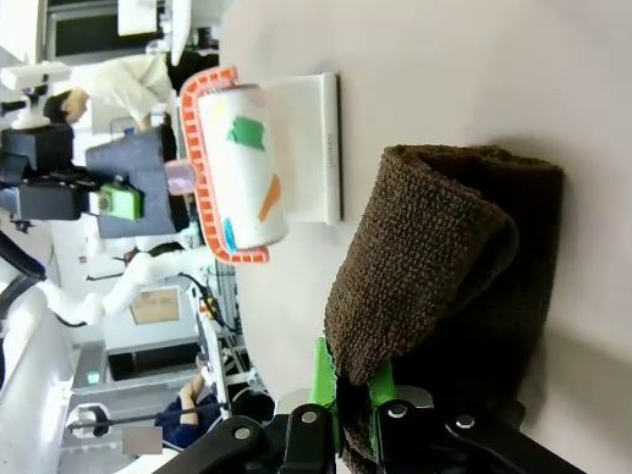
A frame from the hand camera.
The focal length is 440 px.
As the crow flies, the cloth near column 434, row 285 to point column 83, row 199 is 31.2 cm.
Looking at the cloth near column 434, row 285 and point column 83, row 199, what sits nearer the lens is the cloth near column 434, row 285.
Point column 532, row 31 sits deeper in the scene than point column 625, row 240, by 2.2 cm.
Measured from the camera, point column 399, row 404 is 10.1 cm away.
